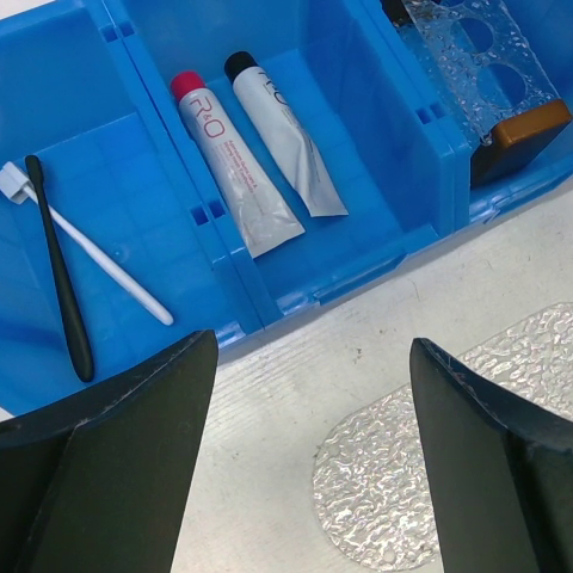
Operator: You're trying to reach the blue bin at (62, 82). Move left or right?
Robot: Left.
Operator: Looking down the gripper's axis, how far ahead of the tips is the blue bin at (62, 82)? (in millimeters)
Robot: 238 mm.
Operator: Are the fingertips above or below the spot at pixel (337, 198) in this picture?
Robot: Below.
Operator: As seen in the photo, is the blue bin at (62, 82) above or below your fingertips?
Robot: Above.
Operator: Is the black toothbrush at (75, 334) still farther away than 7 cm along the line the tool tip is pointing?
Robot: Yes.
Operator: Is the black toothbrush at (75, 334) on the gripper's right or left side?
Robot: Left.
